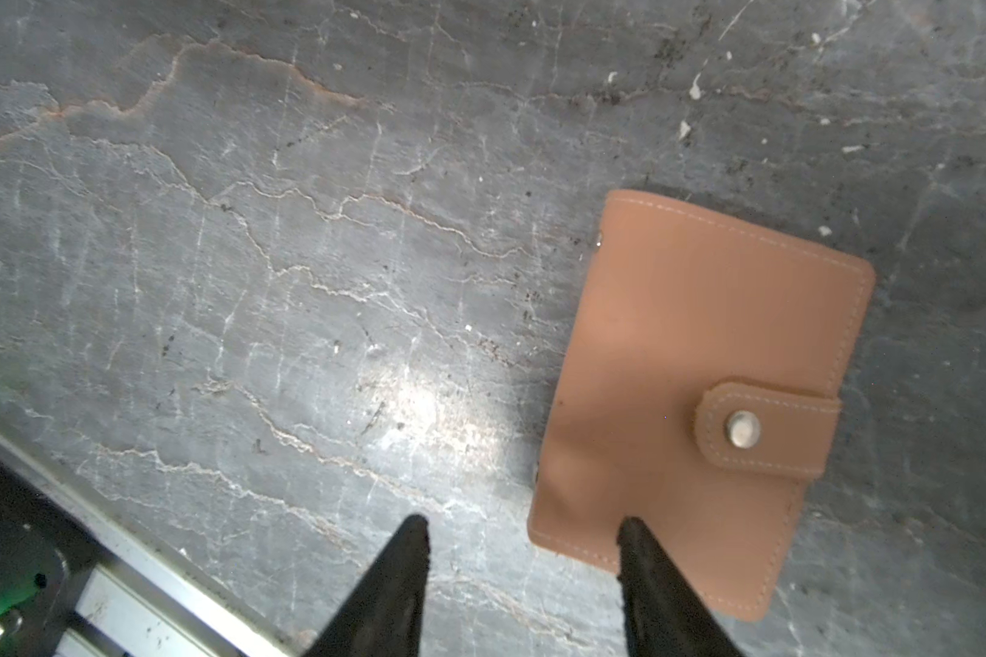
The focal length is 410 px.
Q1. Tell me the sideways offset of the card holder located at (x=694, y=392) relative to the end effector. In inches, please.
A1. right by 2.0

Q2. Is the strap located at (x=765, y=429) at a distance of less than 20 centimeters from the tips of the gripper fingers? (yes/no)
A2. yes

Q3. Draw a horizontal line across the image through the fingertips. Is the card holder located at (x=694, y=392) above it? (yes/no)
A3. yes

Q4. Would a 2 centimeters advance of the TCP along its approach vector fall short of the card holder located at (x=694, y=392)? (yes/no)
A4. yes

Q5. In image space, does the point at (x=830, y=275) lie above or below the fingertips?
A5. above

